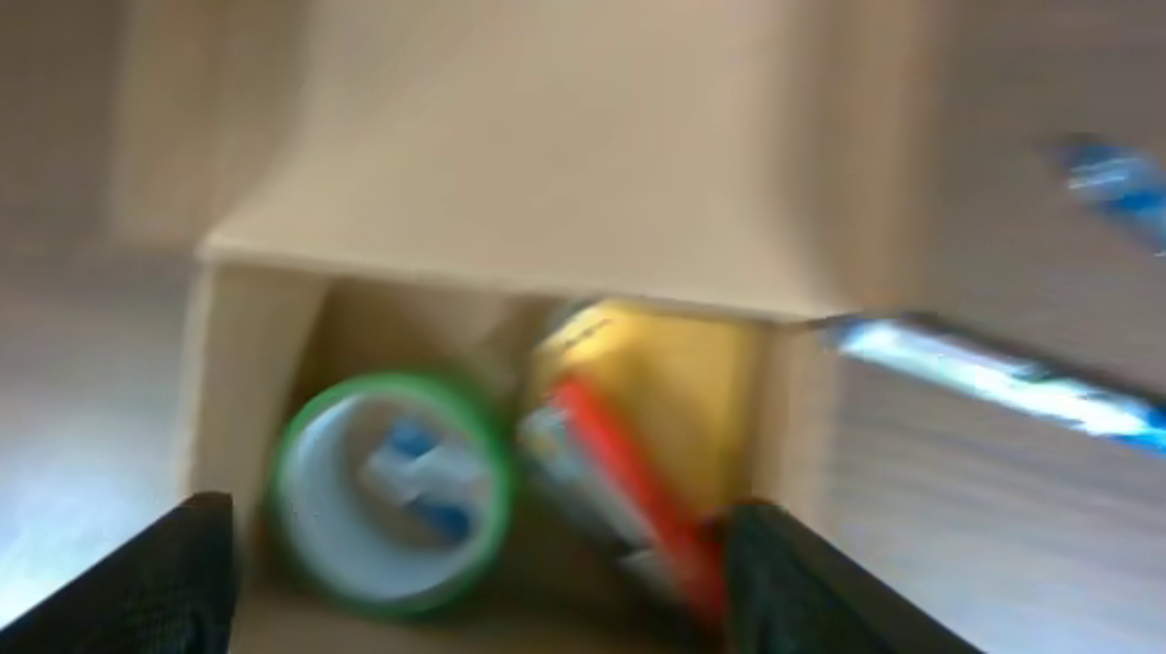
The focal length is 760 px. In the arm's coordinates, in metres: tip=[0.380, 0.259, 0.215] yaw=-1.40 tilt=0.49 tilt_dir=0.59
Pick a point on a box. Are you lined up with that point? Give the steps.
Box: pixel (538, 68)
Going straight down, the gripper lands at: (596, 350)
Error right in the image ≈ -0.012 m
Error up in the image ≈ 0.089 m
Image right, in the arm's axes = (cos(yaw), sin(yaw)) = (cos(-1.40), sin(-1.40)) = (0.170, -0.985)
Image up, in the arm's axes = (-sin(yaw), cos(yaw)) = (0.985, 0.170)
Move = error right × image right + error up × image up = -0.012 × (0.170, -0.985) + 0.089 × (0.985, 0.170) = (0.086, 0.027) m
New position = tip + move = (0.380, 0.259) + (0.086, 0.027) = (0.466, 0.286) m
Length of the move = √(0.086² + 0.027²) = 0.090 m
Lined up (within 0.02 m)? 0.090 ≥ 0.02, so no
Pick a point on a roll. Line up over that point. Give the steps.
Roll: pixel (394, 492)
Going straight down, the gripper lands at: (596, 350)
Error right in the image ≈ -0.086 m
Error up in the image ≈ -0.065 m
Image right, in the arm's axes = (cos(yaw), sin(yaw)) = (cos(-1.40), sin(-1.40)) = (0.170, -0.985)
Image up, in the arm's axes = (-sin(yaw), cos(yaw)) = (0.985, 0.170)
Move = error right × image right + error up × image up = -0.086 × (0.170, -0.985) + (-0.065) × (0.985, 0.170) = (-0.079, 0.074) m
New position = tip + move = (0.380, 0.259) + (-0.079, 0.074) = (0.301, 0.333) m
Length of the move = √((-0.079)² + 0.074²) = 0.108 m
Already lined up (within 0.02 m)? 0.108 ≥ 0.02, so no
